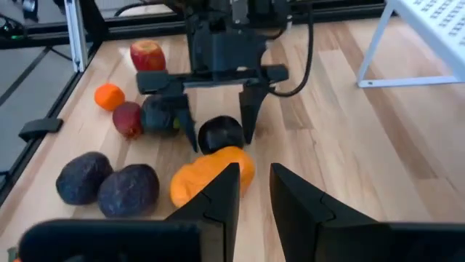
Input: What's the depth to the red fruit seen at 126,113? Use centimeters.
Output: 32.1 cm
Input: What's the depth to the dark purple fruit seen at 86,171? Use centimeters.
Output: 25.0 cm
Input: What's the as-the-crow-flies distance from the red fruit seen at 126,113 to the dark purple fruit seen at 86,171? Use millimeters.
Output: 98 mm
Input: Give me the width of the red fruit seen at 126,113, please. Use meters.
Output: 0.037 m
